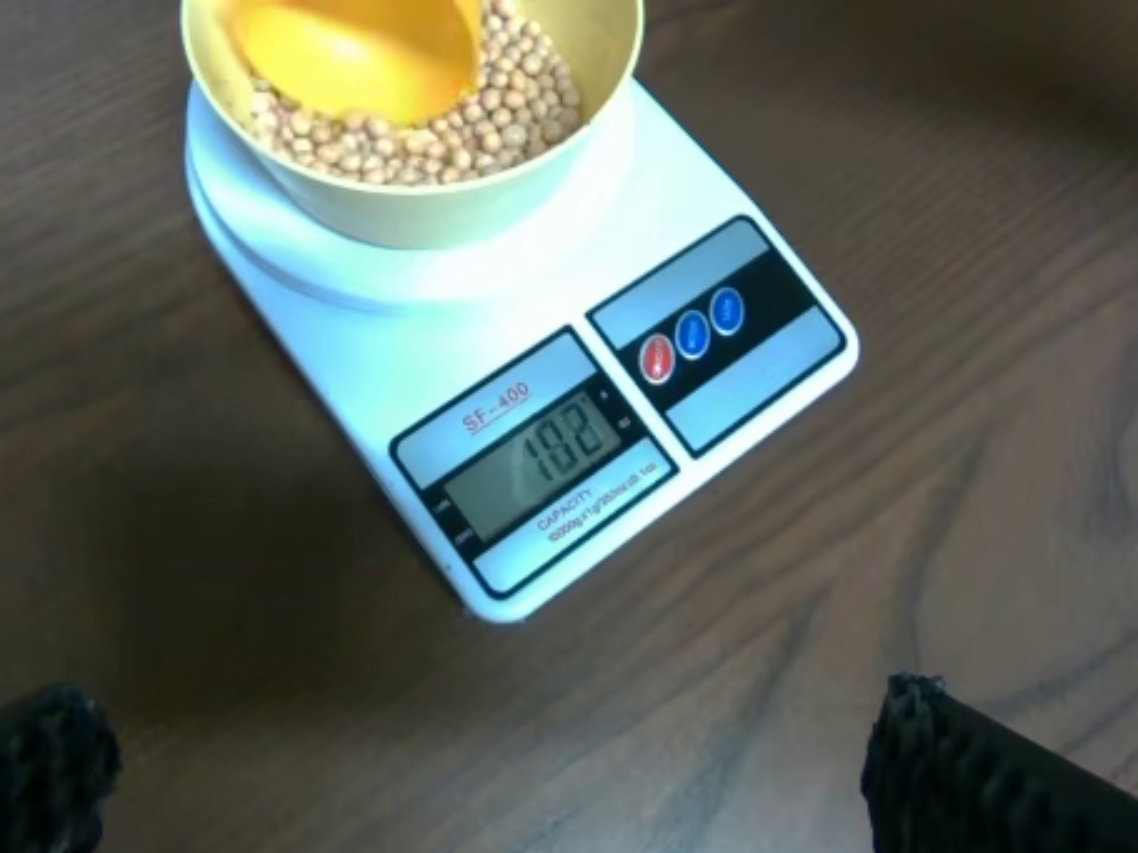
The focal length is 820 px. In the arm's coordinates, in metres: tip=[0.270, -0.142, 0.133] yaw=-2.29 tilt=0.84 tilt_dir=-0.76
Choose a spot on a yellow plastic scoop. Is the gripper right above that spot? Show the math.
Yellow plastic scoop: at (376, 58)
Where the gripper would land: (471, 761)
Offset right in the image ≈ -0.033 m
Offset up in the image ≈ 0.191 m
Image right, in the arm's axes = (cos(yaw), sin(yaw)) = (cos(-2.29), sin(-2.29)) = (-0.659, -0.752)
Image up, in the arm's axes = (-sin(yaw), cos(yaw)) = (0.752, -0.659)
Move = offset right * image right + offset up * image up = -0.033 * (-0.659, -0.752) + 0.191 * (0.752, -0.659) = (0.165, -0.101) m
New position = tip + move = (0.270, -0.142) + (0.165, -0.101) = (0.435, -0.243) m
Distance to move = sqrt(0.165^2 + (-0.101)^2) = 0.193 m
Lined up (within 0.02 m)? 0.193 >= 0.02, so no
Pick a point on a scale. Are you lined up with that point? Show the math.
Scale: at (553, 366)
Where the gripper would land: (471, 761)
Offset right in the image ≈ 0.022 m
Offset up in the image ≈ 0.111 m
Image right, in the arm's axes = (cos(yaw), sin(yaw)) = (cos(-2.29), sin(-2.29)) = (-0.659, -0.752)
Image up, in the arm's axes = (-sin(yaw), cos(yaw)) = (0.752, -0.659)
Move = offset right * image right + offset up * image up = 0.022 * (-0.659, -0.752) + 0.111 * (0.752, -0.659) = (0.069, -0.090) m
New position = tip + move = (0.270, -0.142) + (0.069, -0.090) = (0.339, -0.232) m
Distance to move = sqrt(0.069^2 + (-0.090)^2) = 0.113 m
Lined up (within 0.02 m)? 0.113 >= 0.02, so no
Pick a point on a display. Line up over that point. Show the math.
Display: at (566, 441)
Where the gripper would land: (471, 761)
Offset right in the image ≈ 0.026 m
Offset up in the image ≈ 0.088 m
Image right, in the arm's axes = (cos(yaw), sin(yaw)) = (cos(-2.29), sin(-2.29)) = (-0.659, -0.752)
Image up, in the arm's axes = (-sin(yaw), cos(yaw)) = (0.752, -0.659)
Move = offset right * image right + offset up * image up = 0.026 * (-0.659, -0.752) + 0.088 * (0.752, -0.659) = (0.049, -0.078) m
New position = tip + move = (0.270, -0.142) + (0.049, -0.078) = (0.319, -0.220) m
Distance to move = sqrt(0.049^2 + (-0.078)^2) = 0.092 m
Already lined up (within 0.02 m)? 0.092 >= 0.02, so no
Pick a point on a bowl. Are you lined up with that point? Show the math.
Bowl: at (421, 216)
Where the gripper would land: (471, 761)
Offset right in the image ≈ -0.017 m
Offset up in the image ≈ 0.134 m
Image right, in the arm's axes = (cos(yaw), sin(yaw)) = (cos(-2.29), sin(-2.29)) = (-0.659, -0.752)
Image up, in the arm's axes = (-sin(yaw), cos(yaw)) = (0.752, -0.659)
Move = offset right * image right + offset up * image up = -0.017 * (-0.659, -0.752) + 0.134 * (0.752, -0.659) = (0.112, -0.076) m
New position = tip + move = (0.270, -0.142) + (0.112, -0.076) = (0.382, -0.218) m
Distance to move = sqrt(0.112^2 + (-0.076)^2) = 0.135 m
Lined up (within 0.02 m)? 0.135 >= 0.02, so no
